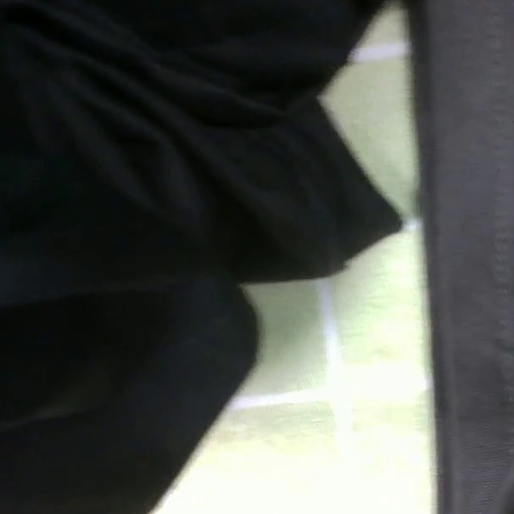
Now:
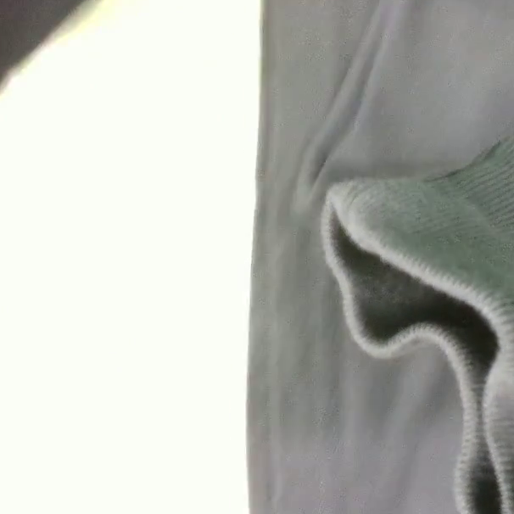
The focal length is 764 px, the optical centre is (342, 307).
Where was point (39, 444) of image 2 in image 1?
out of view
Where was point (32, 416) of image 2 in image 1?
out of view
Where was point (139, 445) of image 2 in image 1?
out of view
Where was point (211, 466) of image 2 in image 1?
out of view
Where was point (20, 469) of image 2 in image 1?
out of view
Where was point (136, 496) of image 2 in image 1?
out of view
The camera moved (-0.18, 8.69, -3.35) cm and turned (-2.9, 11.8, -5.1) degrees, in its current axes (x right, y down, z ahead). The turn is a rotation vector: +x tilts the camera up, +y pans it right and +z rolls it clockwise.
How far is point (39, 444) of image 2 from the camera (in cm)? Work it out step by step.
Same point in image 1: out of view, so can't triangulate
Depth ≈ 23.8 cm
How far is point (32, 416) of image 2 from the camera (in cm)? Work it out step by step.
Same point in image 1: out of view, so can't triangulate
Depth ≈ 23.6 cm
